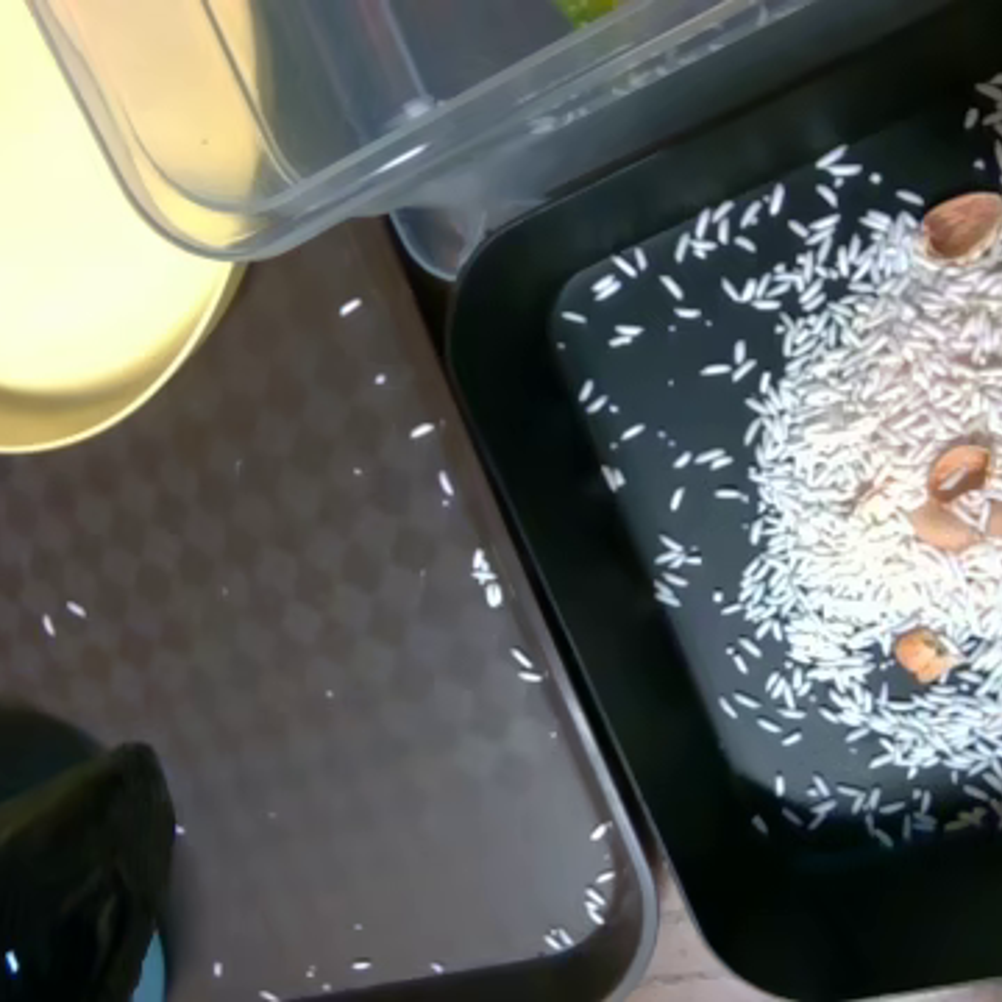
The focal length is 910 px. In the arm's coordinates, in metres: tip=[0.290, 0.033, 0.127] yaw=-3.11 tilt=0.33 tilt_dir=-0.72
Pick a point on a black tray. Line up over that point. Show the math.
Black tray: at (839, 922)
Where the gripper would land: (738, 528)
Error right in the image ≈ 0.029 m
Error up in the image ≈ -0.095 m
Image right, in the arm's axes = (cos(yaw), sin(yaw)) = (cos(-3.11), sin(-3.11)) = (-1.000, -0.032)
Image up, in the arm's axes = (-sin(yaw), cos(yaw)) = (0.032, -1.000)
Move = error right × image right + error up × image up = 0.029 × (-1.000, -0.032) + (-0.095) × (0.032, -1.000) = (-0.032, 0.094) m
New position = tip + move = (0.290, 0.033) + (-0.032, 0.094) = (0.258, 0.127) m
Length of the move = √((-0.032)² + 0.094²) = 0.099 m
Already lined up (within 0.02 m)? 0.099 ≥ 0.02, so no
